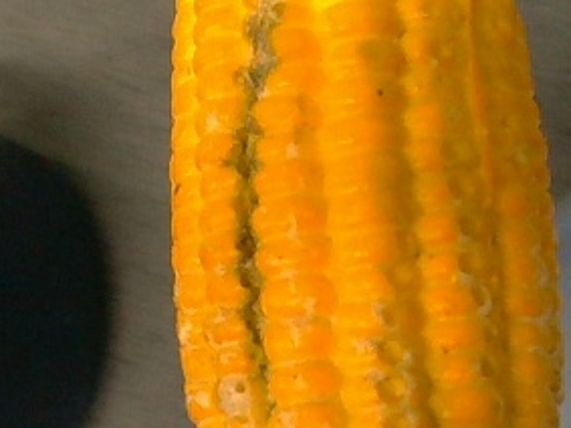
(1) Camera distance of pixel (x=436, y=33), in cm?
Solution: 8.4 cm or so.
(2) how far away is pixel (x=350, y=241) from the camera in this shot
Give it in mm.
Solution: The camera is 77 mm from pixel (x=350, y=241).
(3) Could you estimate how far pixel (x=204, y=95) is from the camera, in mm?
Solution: 87 mm or so.
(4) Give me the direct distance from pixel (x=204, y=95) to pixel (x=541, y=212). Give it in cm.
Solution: I get 3.9 cm.
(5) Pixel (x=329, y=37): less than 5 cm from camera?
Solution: no
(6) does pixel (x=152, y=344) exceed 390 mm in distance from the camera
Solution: no
